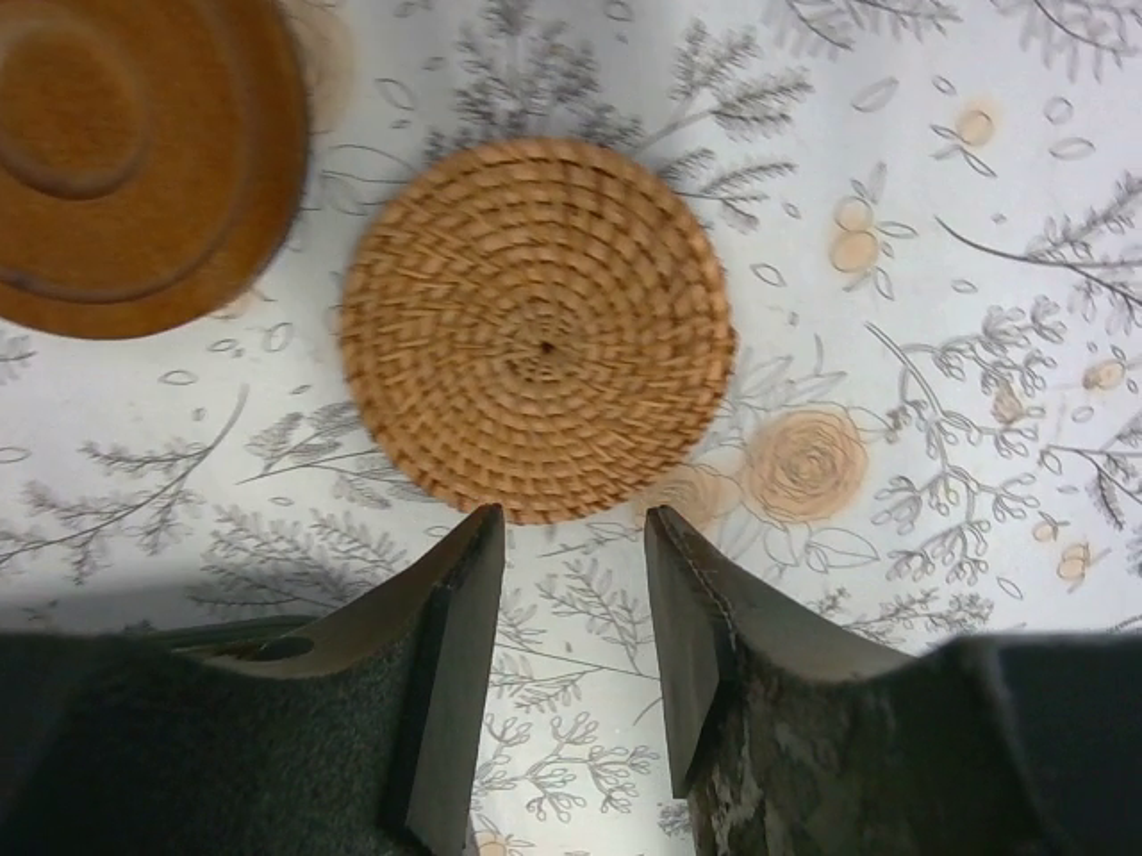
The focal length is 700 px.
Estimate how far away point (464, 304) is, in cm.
18.5
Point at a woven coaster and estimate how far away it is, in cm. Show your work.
Pixel: (537, 334)
Opposite edges: (345, 366), (725, 295)
Size in the image = sqrt((725 - 345)^2 + (366 - 295)^2) = 387 px
Real size: about 10.5 cm
Distance from the camera = focal length * real size / size in the image = 700 * 10.5 / 387 = 19.0 cm
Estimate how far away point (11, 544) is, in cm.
20.6
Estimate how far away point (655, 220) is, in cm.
17.9
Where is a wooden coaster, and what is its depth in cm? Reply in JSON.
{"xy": [152, 116], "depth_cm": 16.0}
